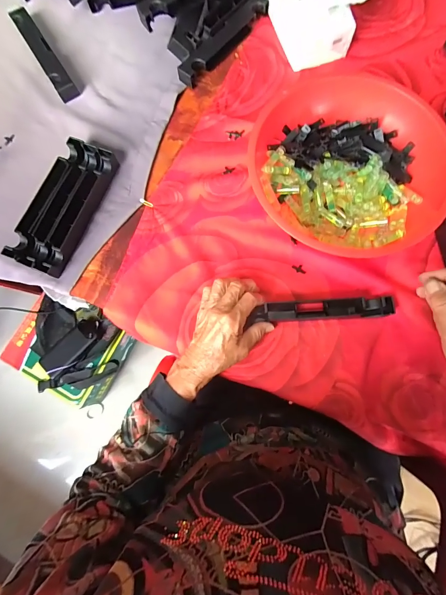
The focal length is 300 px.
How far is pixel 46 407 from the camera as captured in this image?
1214 mm

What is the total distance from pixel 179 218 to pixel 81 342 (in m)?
0.569

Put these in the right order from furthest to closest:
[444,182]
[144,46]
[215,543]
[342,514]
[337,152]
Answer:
[144,46]
[337,152]
[444,182]
[342,514]
[215,543]

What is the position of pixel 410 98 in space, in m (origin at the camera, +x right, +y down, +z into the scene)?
(0.243, -0.258, 0.384)

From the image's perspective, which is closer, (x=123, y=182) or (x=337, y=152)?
(x=337, y=152)

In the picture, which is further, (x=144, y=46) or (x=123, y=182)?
(x=144, y=46)

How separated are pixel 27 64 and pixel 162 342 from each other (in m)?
0.525

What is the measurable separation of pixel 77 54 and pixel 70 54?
0.011 meters

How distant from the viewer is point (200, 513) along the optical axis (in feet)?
0.826

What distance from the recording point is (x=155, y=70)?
0.496 m

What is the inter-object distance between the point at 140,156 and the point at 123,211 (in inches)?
3.60

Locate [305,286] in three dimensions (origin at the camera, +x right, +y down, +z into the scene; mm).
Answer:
(115, -15, 419)

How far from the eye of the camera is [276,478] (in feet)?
1.036

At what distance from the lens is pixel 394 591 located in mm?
214

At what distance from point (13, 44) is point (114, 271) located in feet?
1.503

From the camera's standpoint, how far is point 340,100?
41.8cm

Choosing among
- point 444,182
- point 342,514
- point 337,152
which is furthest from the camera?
point 337,152

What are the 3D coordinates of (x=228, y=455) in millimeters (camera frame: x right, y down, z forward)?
(7, 193, 375)

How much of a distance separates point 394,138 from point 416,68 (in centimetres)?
17.4

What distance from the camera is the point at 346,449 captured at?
0.412 metres

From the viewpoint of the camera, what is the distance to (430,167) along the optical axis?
38.6 centimetres

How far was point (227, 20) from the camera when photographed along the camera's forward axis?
0.481 m
